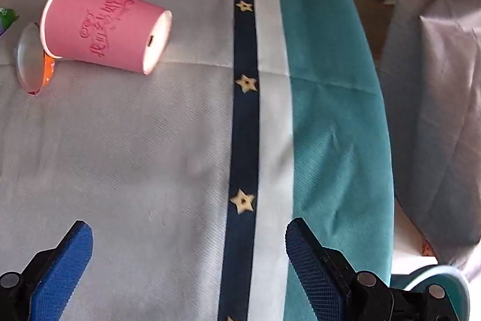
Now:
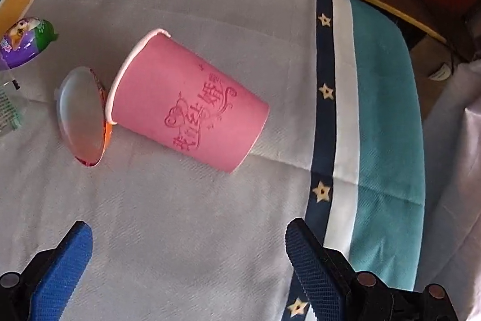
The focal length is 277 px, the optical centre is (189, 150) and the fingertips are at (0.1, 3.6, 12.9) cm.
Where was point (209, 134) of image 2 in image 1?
[114, 34]
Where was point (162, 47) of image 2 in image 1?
out of view
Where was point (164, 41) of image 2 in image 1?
out of view
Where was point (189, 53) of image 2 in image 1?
out of view
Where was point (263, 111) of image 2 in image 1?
[159, 12]
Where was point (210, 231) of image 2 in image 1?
[139, 130]
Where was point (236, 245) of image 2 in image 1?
[166, 140]
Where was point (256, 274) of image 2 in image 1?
[190, 167]
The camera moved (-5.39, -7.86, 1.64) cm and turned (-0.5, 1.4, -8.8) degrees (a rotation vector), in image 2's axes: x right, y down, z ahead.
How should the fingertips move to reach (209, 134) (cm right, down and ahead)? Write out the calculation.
In image 1: (114, 34)
Lens distortion: too large to triangulate
Depth ≈ 15.3 cm
Right of the camera = (x − centre x) × depth ÷ focal length = (209 − 189) × 15.3 ÷ 277 = 1.1 cm
Down from the camera = (y − centre y) × depth ÷ focal length = (134 − 150) × 15.3 ÷ 277 = -0.9 cm
Offset = (right, down, depth) − fingertips = (1.1, -0.9, 15.3) − (0.1, 3.6, 12.9) = (1.0, -4.5, 2.4) cm
Between the fingers? no
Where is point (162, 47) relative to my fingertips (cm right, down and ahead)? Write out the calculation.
In image 1: out of view, so can't triangulate
Depth ≈ 14.9 cm
Right of the camera ≈ -1.5 cm
Down from the camera ≈ -5.8 cm
Offset = (right, down, depth) − fingertips = (-1.5, -5.8, 14.9) − (0.1, 3.6, 12.9) = (-1.6, -9.4, 2.0) cm
Between the fingers? no
